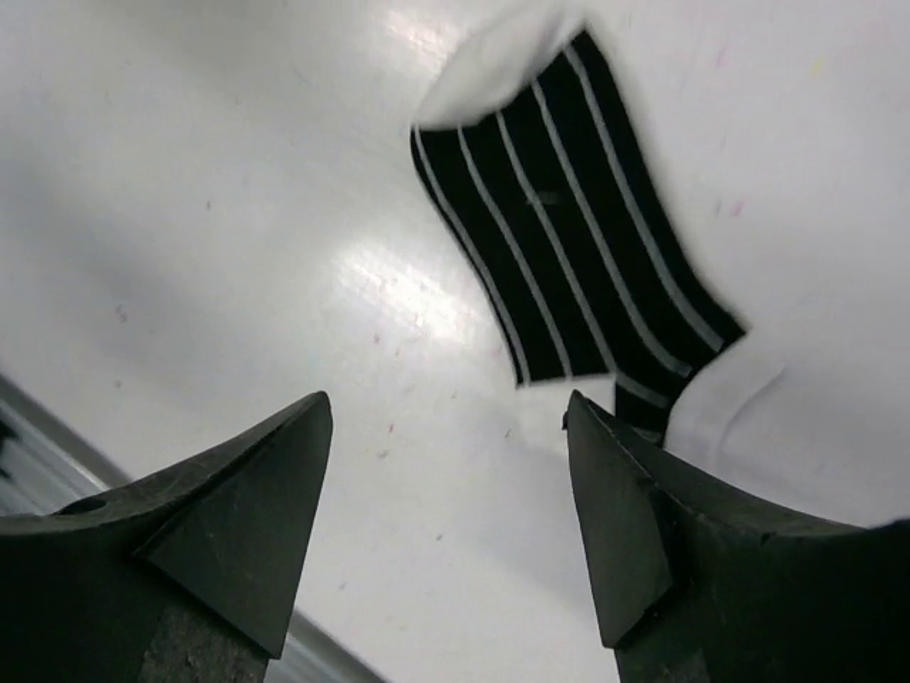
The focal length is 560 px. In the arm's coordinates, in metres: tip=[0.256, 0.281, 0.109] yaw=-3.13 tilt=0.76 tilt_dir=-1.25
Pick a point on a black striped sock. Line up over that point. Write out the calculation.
Black striped sock: at (542, 188)
Going straight down, the gripper lands at: (519, 348)
Error right in the image ≈ 0.009 m
Error up in the image ≈ 0.067 m
Image right, in the arm's axes = (cos(yaw), sin(yaw)) = (cos(-3.13), sin(-3.13)) = (-1.000, -0.012)
Image up, in the arm's axes = (-sin(yaw), cos(yaw)) = (0.012, -1.000)
Move = error right · image right + error up · image up = 0.009 · (-1.000, -0.012) + 0.067 · (0.012, -1.000) = (-0.008, -0.067) m
New position = tip + move = (0.256, 0.281) + (-0.008, -0.067) = (0.248, 0.214) m
Distance to move = √((-0.008)² + (-0.067)²) = 0.067 m
Lined up to begin with (within 0.02 m)? 0.067 ≥ 0.02, so no
